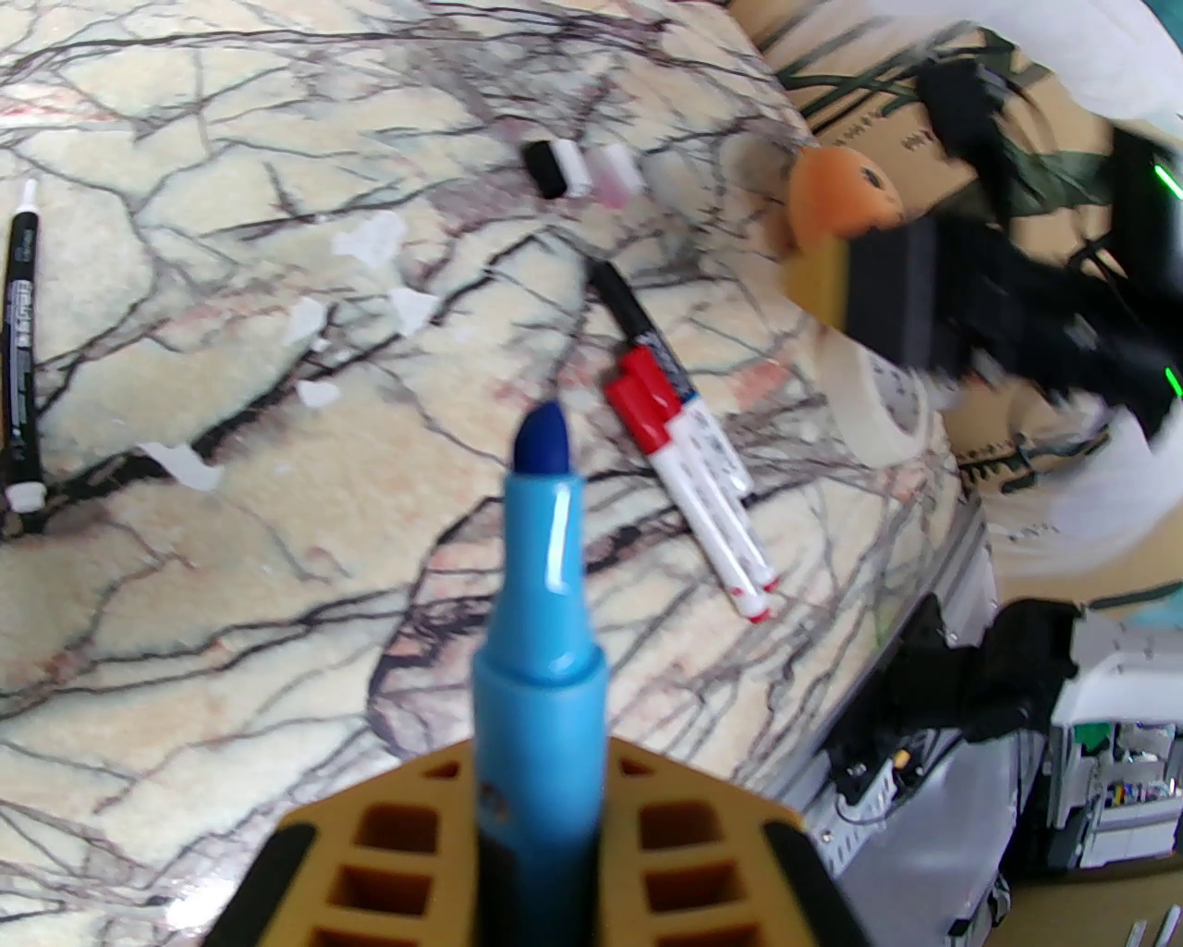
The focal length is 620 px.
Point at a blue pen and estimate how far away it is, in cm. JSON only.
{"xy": [542, 592], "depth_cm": 5.4}
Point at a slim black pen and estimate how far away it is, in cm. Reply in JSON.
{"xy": [628, 309], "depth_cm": 29.5}
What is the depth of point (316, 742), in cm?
18.7
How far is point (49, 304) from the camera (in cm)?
16.5
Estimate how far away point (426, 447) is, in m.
0.236
